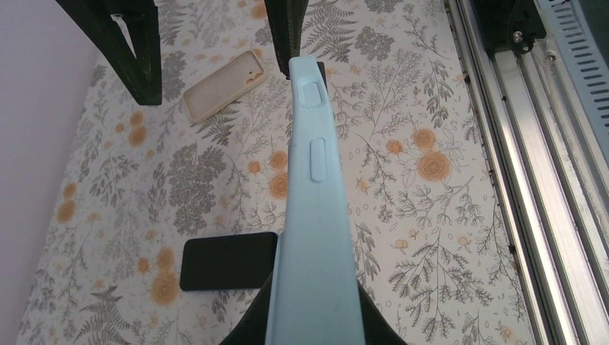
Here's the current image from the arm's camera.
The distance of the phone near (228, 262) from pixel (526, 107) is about 42.9 cm.
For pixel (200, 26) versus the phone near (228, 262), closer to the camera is the phone near (228, 262).
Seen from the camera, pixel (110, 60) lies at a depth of 17.4 cm.
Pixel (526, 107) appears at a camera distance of 38.2 cm.
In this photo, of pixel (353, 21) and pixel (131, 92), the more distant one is pixel (353, 21).
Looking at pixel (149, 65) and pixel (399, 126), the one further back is pixel (399, 126).
